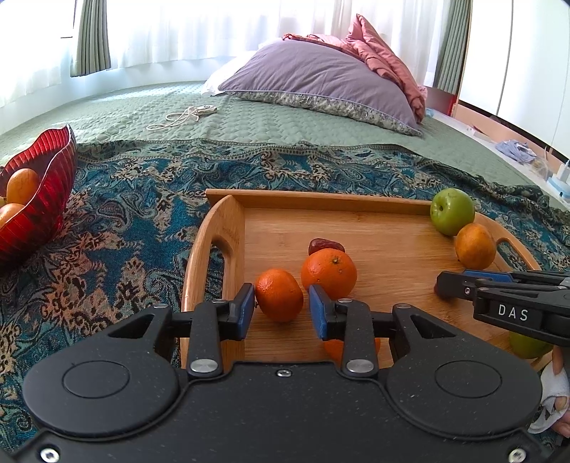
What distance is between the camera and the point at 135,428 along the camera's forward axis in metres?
0.034

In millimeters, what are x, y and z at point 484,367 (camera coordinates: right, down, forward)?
(54, 38, 48)

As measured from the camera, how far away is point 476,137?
969mm

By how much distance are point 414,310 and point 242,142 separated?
1.456ft

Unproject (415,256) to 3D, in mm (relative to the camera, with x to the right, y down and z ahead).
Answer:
(132, 33, 242)

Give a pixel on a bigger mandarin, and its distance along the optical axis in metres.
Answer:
(328,272), 0.176 metres

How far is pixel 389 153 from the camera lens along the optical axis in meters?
0.511

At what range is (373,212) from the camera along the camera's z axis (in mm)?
299

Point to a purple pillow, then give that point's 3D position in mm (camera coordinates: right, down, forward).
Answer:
[321, 82], at (118, -448, 748)

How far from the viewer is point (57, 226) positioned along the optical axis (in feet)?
0.759

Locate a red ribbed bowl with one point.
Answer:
(39, 192)

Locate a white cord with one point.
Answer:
[182,116]

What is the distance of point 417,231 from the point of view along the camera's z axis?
278mm

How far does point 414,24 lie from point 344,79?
3.467ft

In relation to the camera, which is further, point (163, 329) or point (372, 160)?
point (372, 160)

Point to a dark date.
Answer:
(326, 246)

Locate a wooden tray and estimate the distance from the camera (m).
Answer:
(221, 228), 0.216 m

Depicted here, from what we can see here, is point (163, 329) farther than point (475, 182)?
No

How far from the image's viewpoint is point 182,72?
4.172ft

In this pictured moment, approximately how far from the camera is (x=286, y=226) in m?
0.261

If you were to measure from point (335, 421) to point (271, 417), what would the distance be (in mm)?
13

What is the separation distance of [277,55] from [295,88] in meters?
0.168

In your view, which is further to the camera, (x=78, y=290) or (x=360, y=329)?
(x=78, y=290)
